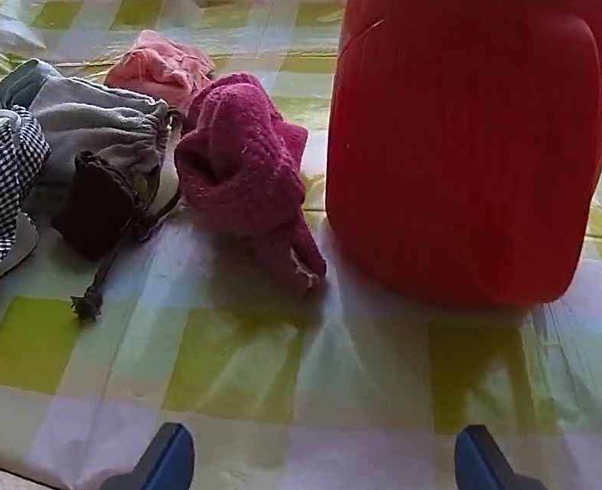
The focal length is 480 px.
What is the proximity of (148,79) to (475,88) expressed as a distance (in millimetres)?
262

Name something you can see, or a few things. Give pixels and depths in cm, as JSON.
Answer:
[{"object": "dark brown drawstring pouch", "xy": [95, 207], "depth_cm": 23.9}, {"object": "coral-pink cloth", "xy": [161, 68], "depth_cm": 32.7}, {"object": "grey drawstring bag", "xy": [103, 126], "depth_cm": 27.0}, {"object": "tall red thermos", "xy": [481, 83], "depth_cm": 14.0}]

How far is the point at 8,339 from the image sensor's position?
212mm

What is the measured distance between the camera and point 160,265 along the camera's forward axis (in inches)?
9.60

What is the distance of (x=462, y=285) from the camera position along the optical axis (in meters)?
0.197

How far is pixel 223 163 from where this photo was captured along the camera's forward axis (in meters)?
0.205

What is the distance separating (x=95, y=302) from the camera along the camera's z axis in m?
0.222

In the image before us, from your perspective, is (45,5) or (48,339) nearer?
(48,339)

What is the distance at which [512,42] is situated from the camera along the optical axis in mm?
128

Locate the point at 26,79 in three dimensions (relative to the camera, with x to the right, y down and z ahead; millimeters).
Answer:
(-208, -133, 304)

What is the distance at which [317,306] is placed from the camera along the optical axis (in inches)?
8.72

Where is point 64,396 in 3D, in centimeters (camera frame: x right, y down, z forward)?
(-10.8, 6.5, 18.8)

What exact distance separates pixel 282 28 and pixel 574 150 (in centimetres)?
43.6

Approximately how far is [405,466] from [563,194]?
0.374 feet

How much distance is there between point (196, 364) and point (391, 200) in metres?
0.109

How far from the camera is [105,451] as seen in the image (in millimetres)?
169

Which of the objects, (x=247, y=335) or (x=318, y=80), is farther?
(x=318, y=80)

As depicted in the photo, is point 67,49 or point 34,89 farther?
point 67,49
